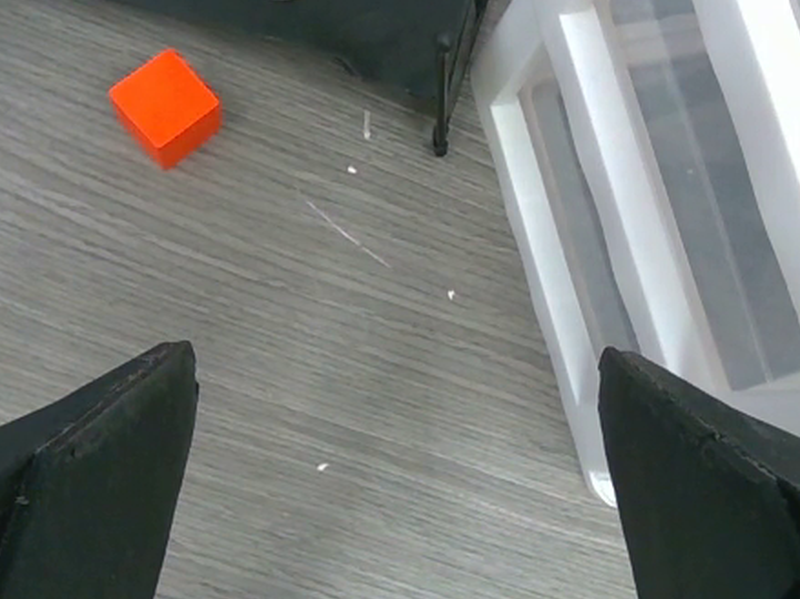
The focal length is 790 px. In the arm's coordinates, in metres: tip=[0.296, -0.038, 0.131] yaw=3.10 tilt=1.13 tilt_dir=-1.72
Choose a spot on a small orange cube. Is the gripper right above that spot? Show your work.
Small orange cube: pixel (164, 99)
Going straight down, the gripper lands at: (323, 412)
Offset right in the image ≈ -0.055 m
Offset up in the image ≈ 0.093 m
Image right, in the arm's axes = (cos(yaw), sin(yaw)) = (cos(3.10), sin(3.10)) = (-0.999, 0.042)
Image up, in the arm's axes = (-sin(yaw), cos(yaw)) = (-0.042, -0.999)
Move = offset right × image right + offset up × image up = -0.055 × (-0.999, 0.042) + 0.093 × (-0.042, -0.999) = (0.051, -0.095) m
Goal = tip + move = (0.296, -0.038) + (0.051, -0.095) = (0.347, -0.133) m
Distance to move = √(0.051² + (-0.095)²) = 0.108 m
Lined up (within 0.02 m)? 0.108 ≥ 0.02, so no
